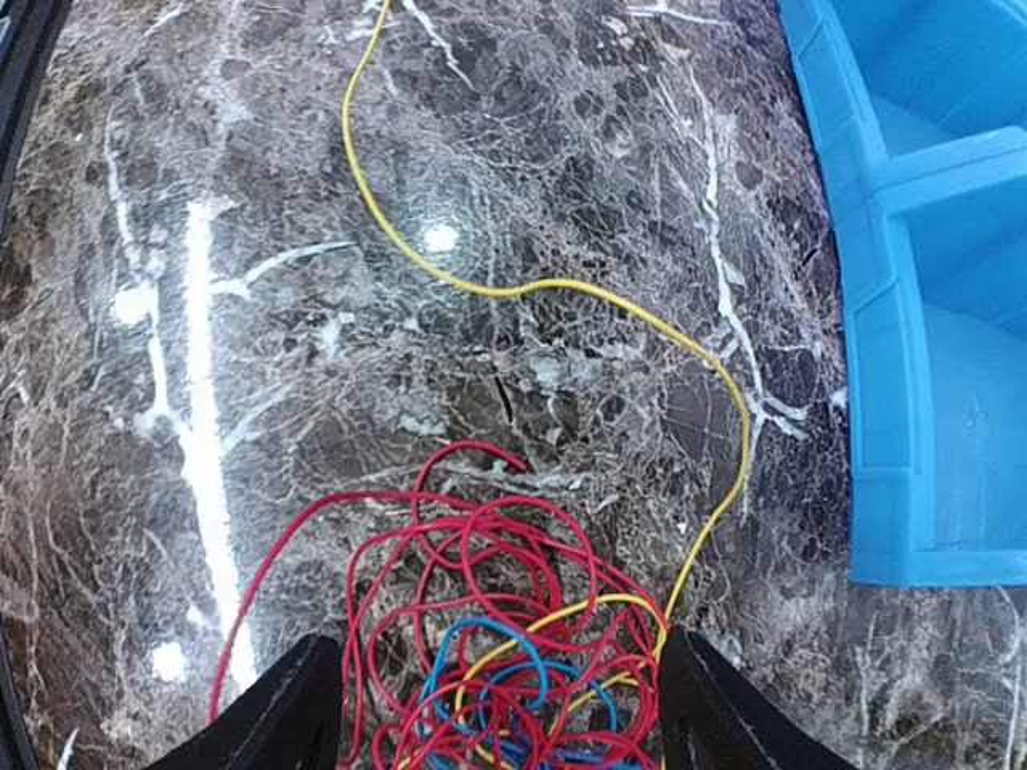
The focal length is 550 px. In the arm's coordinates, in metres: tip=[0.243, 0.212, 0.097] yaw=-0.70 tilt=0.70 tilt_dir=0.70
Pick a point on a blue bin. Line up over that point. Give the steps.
Blue bin: at (915, 87)
Where the gripper would land: (465, 600)
Error right in the image ≈ 0.279 m
Error up in the image ≈ 0.274 m
Image right, in the arm's axes = (cos(yaw), sin(yaw)) = (cos(-0.70), sin(-0.70)) = (0.765, -0.644)
Image up, in the arm's axes = (-sin(yaw), cos(yaw)) = (0.644, 0.765)
Move = error right × image right + error up × image up = 0.279 × (0.765, -0.644) + 0.274 × (0.644, 0.765) = (0.390, 0.030) m
Goal = tip + move = (0.243, 0.212) + (0.390, 0.030) = (0.633, 0.242) m
Distance to move = √(0.390² + 0.030²) = 0.391 m
Lined up already (within 0.02 m)? 0.391 ≥ 0.02, so no
